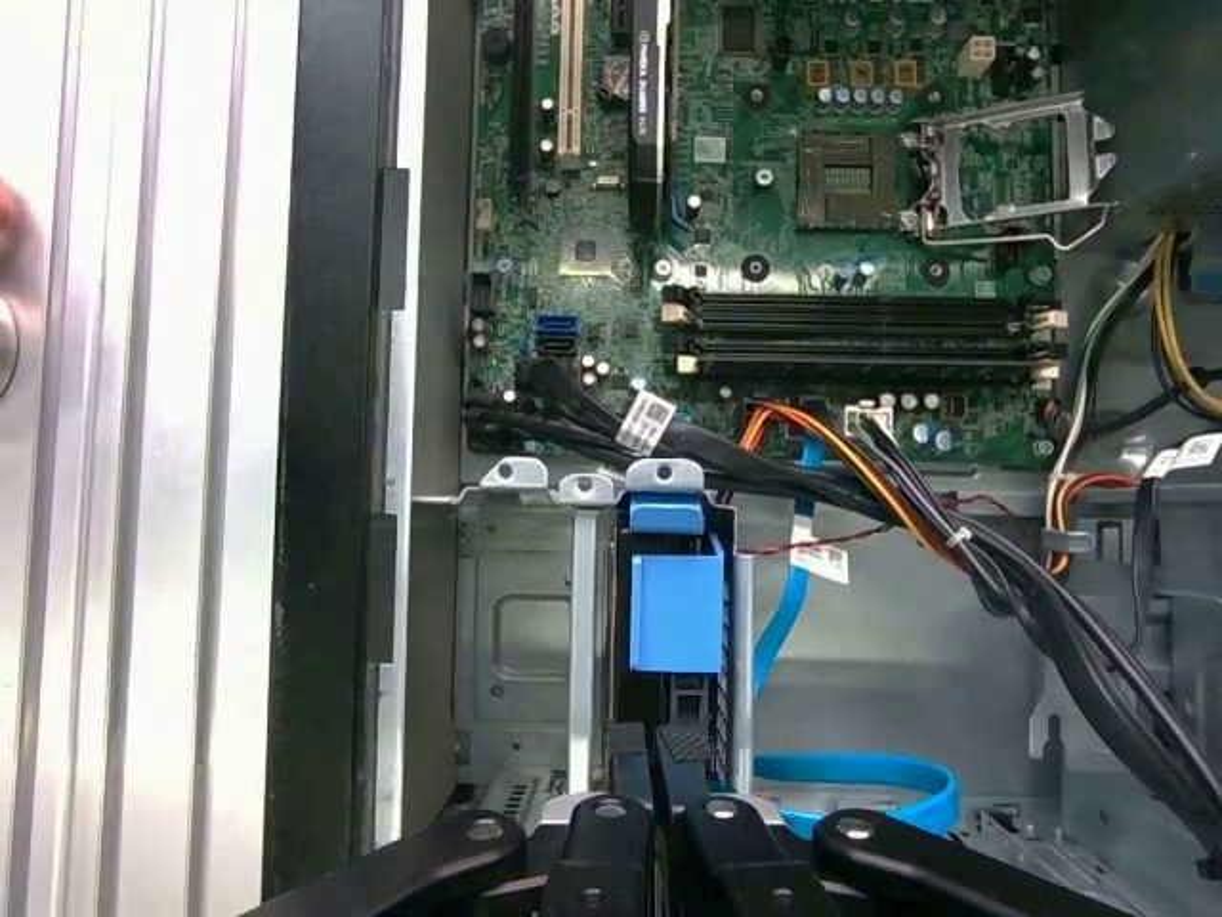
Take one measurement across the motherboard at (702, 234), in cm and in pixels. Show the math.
Real span ≈ 22.5 cm
Edges: (472, 234), (1022, 234)
Span in the image = 1022 − 472 = 550 px
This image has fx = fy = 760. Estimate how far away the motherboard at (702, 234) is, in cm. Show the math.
Distance = focal length × real span ÷ span in the image = 760 × 22.5 ÷ 550 = 31.1 cm
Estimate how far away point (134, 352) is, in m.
0.342
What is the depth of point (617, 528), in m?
0.176
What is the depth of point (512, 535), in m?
0.326
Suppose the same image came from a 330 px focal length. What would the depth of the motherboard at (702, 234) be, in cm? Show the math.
Distance = focal length × real span ÷ span in the image = 330 × 22.5 ÷ 550 = 13.5 cm
